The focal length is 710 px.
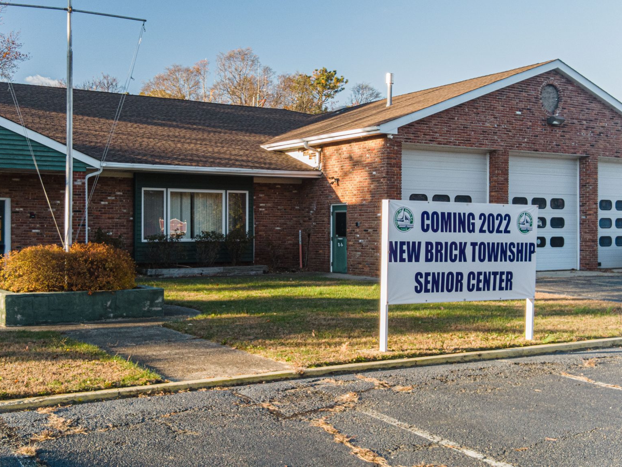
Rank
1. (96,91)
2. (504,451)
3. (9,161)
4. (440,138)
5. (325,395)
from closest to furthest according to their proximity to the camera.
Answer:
(504,451)
(325,395)
(9,161)
(440,138)
(96,91)

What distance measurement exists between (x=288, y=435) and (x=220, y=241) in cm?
1546

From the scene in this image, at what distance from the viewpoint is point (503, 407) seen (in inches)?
257

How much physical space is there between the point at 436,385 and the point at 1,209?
13.9 meters

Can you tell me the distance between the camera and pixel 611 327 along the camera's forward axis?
35.5 ft

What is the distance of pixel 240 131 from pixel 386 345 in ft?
55.9

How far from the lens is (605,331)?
10.5m

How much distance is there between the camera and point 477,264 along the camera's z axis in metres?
9.55

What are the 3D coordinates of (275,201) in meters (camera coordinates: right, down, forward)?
(-1.11, -0.99, 22.00)

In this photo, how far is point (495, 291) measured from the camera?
970 cm

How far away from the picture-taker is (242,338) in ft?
31.1

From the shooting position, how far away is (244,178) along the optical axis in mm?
21345

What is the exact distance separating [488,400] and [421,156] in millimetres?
13664

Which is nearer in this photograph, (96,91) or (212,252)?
(212,252)

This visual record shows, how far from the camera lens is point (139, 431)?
5.63m

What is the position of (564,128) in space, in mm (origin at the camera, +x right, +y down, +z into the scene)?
(7666, -3169, 21756)

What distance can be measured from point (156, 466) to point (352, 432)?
1610 millimetres

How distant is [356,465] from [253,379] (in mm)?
2584

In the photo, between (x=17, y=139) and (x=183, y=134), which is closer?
(x=17, y=139)

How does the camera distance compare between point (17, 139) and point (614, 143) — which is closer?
point (17, 139)

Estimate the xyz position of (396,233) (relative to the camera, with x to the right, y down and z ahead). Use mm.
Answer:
(1074, -3, 8957)

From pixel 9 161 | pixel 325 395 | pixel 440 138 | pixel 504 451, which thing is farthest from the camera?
pixel 440 138

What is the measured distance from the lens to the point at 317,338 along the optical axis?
953cm
